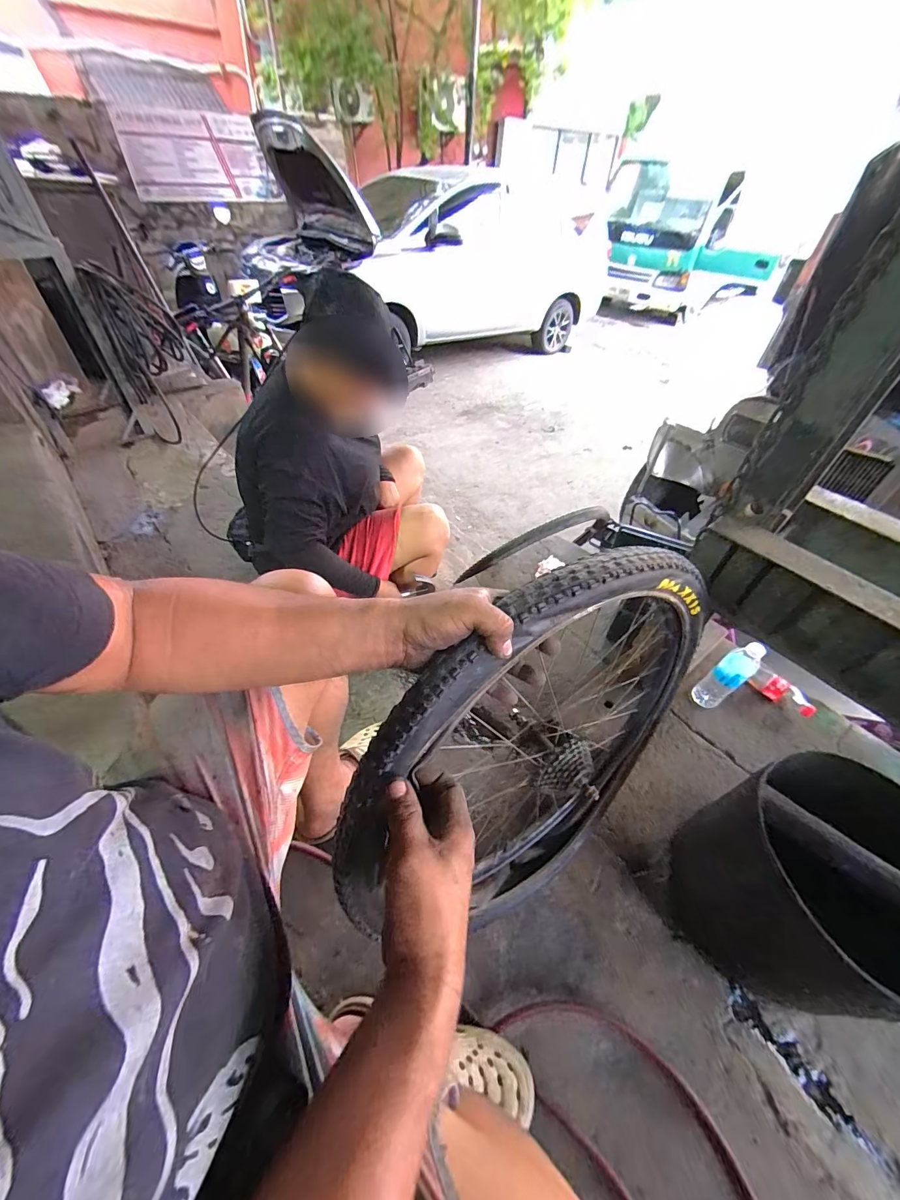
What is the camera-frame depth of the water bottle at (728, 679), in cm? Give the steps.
Edges: (698, 706), (761, 643)
Real size parallel to the image plane: about 20.6 cm
Apparent size = sqrt((761 - 698)^2 + (706 - 643)^2) = 89 px
Focal length: about 420 px
Depth = focal length * real size / apparent size = 420 * 20.6 / 89 = 97.2 cm
